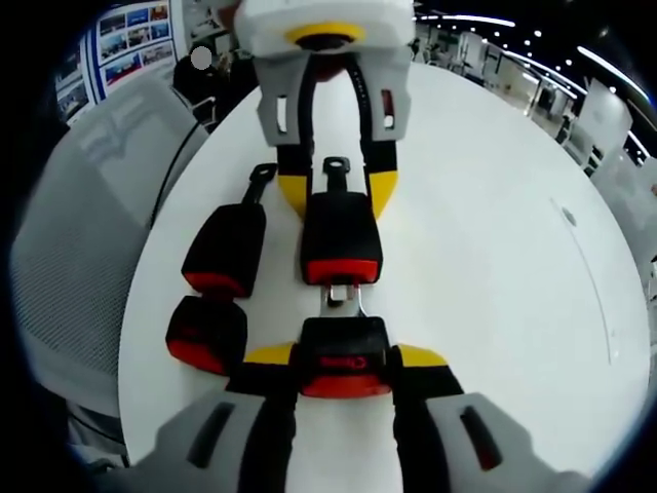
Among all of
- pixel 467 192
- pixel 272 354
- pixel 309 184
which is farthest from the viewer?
pixel 467 192

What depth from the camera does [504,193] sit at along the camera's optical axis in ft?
0.692

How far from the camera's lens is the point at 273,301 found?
14.2cm

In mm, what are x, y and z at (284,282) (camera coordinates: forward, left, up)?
(149, 36, -22)

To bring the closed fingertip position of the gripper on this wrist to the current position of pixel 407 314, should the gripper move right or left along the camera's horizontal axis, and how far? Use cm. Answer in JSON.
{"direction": "right", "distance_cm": 4.4}

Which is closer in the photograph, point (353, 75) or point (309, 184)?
point (353, 75)

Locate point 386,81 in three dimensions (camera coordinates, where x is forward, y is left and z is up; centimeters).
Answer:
(9.5, -3.0, 9.9)

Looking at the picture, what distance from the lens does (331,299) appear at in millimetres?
131

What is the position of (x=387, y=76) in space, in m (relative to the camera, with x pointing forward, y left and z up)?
(0.092, -0.030, 0.102)

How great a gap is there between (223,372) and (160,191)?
0.211 meters

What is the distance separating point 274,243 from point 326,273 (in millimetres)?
59

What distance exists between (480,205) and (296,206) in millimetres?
192

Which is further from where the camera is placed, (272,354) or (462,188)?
(462,188)

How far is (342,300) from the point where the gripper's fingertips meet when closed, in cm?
3.3

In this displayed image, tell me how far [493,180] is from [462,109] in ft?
1.140

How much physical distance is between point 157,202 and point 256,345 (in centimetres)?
20.2

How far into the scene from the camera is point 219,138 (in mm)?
288

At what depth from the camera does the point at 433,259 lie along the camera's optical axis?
15.9 cm

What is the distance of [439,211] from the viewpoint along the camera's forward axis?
188 millimetres

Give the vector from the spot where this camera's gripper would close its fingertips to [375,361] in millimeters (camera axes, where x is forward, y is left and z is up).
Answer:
(-26, -16, 6)

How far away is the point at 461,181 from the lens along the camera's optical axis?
217 millimetres

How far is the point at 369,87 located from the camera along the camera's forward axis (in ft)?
0.325

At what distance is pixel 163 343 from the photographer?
118 millimetres

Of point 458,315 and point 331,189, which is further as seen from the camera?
point 331,189

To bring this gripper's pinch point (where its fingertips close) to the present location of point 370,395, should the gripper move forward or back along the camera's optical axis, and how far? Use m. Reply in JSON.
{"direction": "back", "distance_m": 0.030}

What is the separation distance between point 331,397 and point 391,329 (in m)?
0.059

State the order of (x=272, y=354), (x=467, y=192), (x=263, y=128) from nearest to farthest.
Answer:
(x=272, y=354), (x=263, y=128), (x=467, y=192)
